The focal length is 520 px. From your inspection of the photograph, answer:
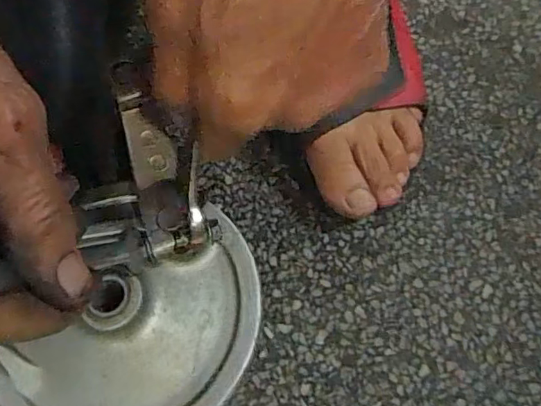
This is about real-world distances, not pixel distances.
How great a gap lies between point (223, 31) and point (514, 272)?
0.228 meters

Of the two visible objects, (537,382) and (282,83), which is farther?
(537,382)

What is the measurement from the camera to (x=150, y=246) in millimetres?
234

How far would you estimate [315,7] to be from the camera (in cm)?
16.4

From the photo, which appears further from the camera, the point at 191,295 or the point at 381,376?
the point at 381,376

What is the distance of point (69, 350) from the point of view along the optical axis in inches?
9.44

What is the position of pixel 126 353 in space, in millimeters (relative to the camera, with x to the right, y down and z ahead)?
(-65, 68, 235)

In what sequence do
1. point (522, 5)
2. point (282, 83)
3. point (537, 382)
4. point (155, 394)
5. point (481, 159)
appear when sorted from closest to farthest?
point (282, 83)
point (155, 394)
point (537, 382)
point (481, 159)
point (522, 5)

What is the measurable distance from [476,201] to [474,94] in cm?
7.9

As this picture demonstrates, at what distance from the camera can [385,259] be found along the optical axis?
0.997ft

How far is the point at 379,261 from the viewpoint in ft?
0.997

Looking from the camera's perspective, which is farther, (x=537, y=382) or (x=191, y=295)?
(x=537, y=382)

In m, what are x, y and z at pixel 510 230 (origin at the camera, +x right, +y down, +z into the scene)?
(0.142, 0.016, 0.311)

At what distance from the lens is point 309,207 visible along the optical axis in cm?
31.8

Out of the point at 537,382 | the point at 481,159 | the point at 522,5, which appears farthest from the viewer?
the point at 522,5

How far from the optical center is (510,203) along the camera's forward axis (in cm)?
31.7

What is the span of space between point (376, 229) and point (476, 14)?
7.28 inches

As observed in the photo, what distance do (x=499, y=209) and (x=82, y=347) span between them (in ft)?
0.802

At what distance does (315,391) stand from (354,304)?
5.2 cm

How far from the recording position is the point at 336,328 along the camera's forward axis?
11.38 inches

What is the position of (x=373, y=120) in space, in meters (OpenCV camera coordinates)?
(0.058, -0.046, 0.295)

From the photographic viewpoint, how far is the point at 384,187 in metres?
0.293

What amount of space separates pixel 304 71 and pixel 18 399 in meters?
0.191
